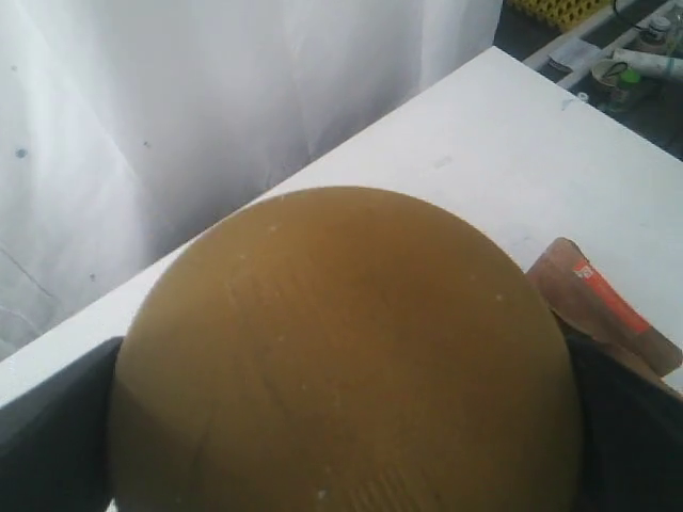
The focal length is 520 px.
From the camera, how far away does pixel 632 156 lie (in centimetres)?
70.6

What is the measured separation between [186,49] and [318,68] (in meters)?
0.202

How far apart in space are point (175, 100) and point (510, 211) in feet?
1.396

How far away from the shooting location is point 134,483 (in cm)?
7.8

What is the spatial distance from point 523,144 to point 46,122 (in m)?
0.580

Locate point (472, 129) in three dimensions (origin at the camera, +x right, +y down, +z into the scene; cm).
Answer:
(18.6, -14.5, 74.4)

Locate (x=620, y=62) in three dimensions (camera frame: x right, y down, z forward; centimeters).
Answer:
(87.6, -53.2, 166.2)

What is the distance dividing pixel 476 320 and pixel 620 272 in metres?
0.605

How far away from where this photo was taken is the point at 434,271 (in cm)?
8.6

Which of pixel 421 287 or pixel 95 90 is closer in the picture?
pixel 421 287

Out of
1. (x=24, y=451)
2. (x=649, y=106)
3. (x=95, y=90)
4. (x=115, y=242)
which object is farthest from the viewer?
(x=649, y=106)

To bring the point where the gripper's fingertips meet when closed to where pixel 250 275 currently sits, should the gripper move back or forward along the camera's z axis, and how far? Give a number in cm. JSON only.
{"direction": "back", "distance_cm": 3.5}

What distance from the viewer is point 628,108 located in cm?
164.6

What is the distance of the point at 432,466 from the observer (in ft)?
0.222

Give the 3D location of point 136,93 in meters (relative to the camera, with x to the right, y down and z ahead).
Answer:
(-0.223, -0.152, 0.578)

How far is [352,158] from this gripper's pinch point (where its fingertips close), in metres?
0.616

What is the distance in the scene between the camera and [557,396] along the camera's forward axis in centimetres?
8.2

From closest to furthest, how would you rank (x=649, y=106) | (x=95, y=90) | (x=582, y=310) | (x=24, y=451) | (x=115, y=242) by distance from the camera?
(x=24, y=451) < (x=582, y=310) < (x=95, y=90) < (x=115, y=242) < (x=649, y=106)

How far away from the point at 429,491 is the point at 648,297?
2.044 feet

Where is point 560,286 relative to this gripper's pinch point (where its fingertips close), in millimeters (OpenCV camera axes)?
(179, 13, 315)

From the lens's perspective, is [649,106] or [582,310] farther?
[649,106]

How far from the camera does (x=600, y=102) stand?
1626mm

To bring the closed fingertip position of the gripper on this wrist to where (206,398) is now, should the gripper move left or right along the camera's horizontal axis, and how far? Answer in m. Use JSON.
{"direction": "left", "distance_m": 0.021}

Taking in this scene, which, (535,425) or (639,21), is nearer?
(535,425)

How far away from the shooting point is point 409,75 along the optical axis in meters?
0.863

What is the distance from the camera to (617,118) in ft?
5.363

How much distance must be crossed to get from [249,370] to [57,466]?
0.029 meters
